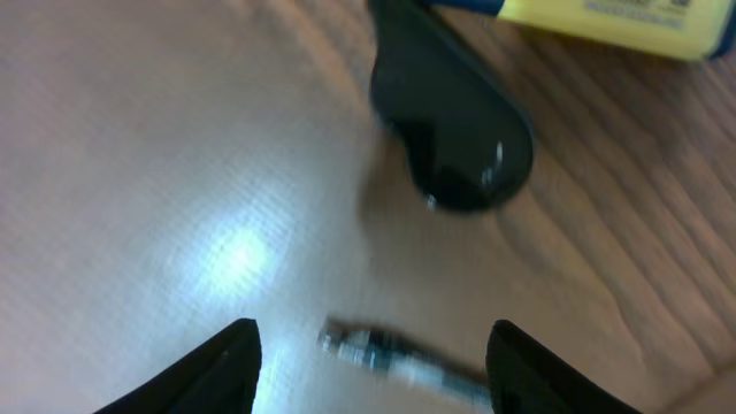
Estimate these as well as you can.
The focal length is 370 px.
<question>Hey, which is nearer the camera, the spot at pixel (191, 37) or the thin metallic pen near (396, 359)?
(a) the thin metallic pen near (396, 359) (b) the spot at pixel (191, 37)</question>
<answer>(b)</answer>
<question>How far does the spot at pixel (705, 388) lie from the point of view of this shot?
(a) 167 mm (b) 274 mm (c) 740 mm (d) 450 mm</question>
<answer>(a)</answer>
<question>Tell me the distance from the viewpoint to the spot at pixel (252, 142).
(a) 149 mm (b) 252 mm</question>
<answer>(a)</answer>
<question>What's the distance from my viewpoint to the spot at pixel (352, 138)?
(a) 36 mm (b) 58 mm (c) 93 mm (d) 149 mm</question>
<answer>(d)</answer>
<question>Quick one: depth of the spot at pixel (179, 275)?
(a) 304 mm (b) 161 mm</question>
<answer>(b)</answer>
<question>How far into the scene is the spot at pixel (227, 355), counting from the camera?
(a) 133 mm (b) 76 mm</question>
<answer>(b)</answer>
<question>What distance separates the spot at pixel (603, 179) from the camera?
(a) 150 mm (b) 92 mm</question>
<answer>(a)</answer>
<question>How far does the spot at pixel (603, 179) sit from the thin metallic pen near (396, 359)?
(a) 34 mm (b) 115 mm (c) 62 mm</question>
<answer>(b)</answer>
